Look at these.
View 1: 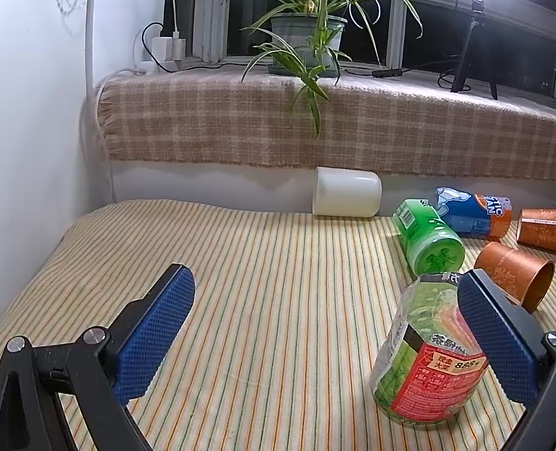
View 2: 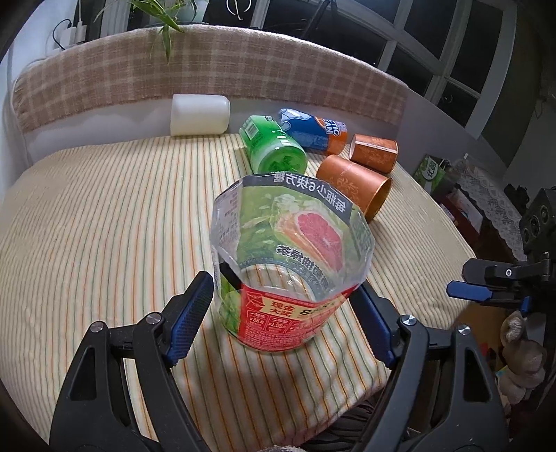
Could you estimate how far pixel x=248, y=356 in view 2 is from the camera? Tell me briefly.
Roughly 132 mm.

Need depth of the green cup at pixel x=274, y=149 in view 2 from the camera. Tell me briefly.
Around 227 mm.

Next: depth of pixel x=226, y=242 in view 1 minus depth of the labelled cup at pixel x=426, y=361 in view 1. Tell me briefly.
Pixel x=226, y=242 in view 1 is farther by 250 mm.

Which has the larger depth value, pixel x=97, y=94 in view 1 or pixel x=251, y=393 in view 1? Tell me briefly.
Probably pixel x=97, y=94 in view 1.

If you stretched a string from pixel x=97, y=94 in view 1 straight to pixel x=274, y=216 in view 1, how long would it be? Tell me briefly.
Around 368 mm, point to point.

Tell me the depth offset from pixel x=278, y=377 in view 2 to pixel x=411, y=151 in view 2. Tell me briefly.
About 496 mm further away.

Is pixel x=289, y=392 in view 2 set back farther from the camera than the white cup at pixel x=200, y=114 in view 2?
No.

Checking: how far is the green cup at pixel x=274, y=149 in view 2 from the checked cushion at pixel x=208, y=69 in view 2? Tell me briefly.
Around 213 mm.

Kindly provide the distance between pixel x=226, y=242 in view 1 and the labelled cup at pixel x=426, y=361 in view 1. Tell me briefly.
roughly 299 mm

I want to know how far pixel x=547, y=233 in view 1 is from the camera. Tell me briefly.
That's 351 mm.

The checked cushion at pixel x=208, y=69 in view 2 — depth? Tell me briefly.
279 mm, roughly.

